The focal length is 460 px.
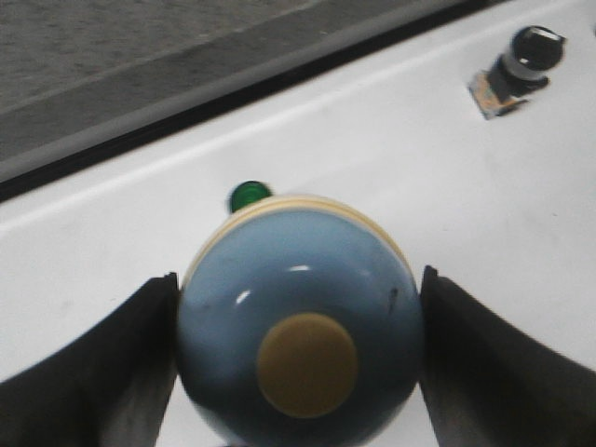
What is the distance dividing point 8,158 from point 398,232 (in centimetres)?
24.6

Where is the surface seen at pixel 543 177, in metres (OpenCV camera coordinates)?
(0.177, -0.018, 0.334)

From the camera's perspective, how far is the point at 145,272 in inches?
11.97

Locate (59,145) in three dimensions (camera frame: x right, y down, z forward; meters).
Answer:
(-0.151, -0.036, 0.291)

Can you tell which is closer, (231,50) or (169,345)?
(169,345)

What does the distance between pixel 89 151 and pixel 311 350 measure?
0.29 meters

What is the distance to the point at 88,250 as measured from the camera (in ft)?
1.01

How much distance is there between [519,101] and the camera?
32.3 centimetres

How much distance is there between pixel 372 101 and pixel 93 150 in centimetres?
20.7

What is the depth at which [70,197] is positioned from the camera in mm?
318

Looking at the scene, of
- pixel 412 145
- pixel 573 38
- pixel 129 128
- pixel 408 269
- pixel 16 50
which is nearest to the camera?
pixel 408 269

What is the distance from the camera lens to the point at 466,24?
1.228 feet

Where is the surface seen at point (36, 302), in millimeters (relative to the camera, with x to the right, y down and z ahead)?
(-168, 64, 295)

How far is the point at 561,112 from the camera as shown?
0.35 m

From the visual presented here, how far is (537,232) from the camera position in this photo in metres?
0.32

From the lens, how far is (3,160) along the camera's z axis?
10.34 inches

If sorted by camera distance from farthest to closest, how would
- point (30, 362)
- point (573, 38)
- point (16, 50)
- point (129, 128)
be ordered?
point (573, 38)
point (129, 128)
point (30, 362)
point (16, 50)

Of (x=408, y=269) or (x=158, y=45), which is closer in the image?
(x=408, y=269)

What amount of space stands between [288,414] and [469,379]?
35 mm

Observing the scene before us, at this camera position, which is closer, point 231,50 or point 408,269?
point 408,269

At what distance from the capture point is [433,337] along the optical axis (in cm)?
10.4

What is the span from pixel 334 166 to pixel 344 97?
0.06m

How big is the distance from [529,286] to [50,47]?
32.4 cm
